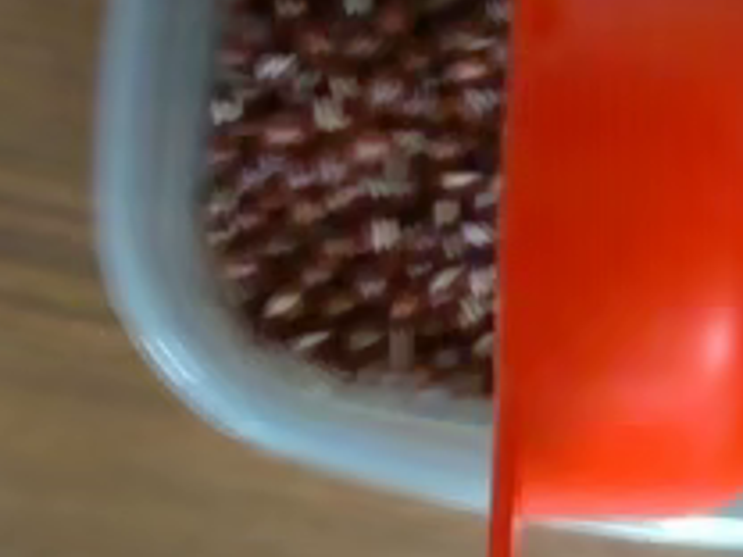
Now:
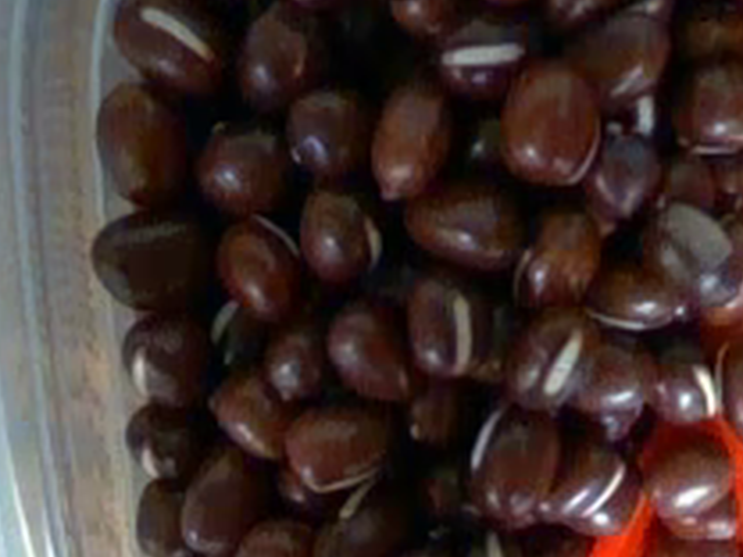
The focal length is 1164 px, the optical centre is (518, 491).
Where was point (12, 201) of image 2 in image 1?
out of view
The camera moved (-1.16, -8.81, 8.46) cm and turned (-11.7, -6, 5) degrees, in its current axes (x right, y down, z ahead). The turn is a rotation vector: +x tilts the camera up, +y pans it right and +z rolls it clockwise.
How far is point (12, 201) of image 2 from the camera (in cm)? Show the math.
Same point in image 1: out of view, so can't triangulate
Depth: about 7.3 cm
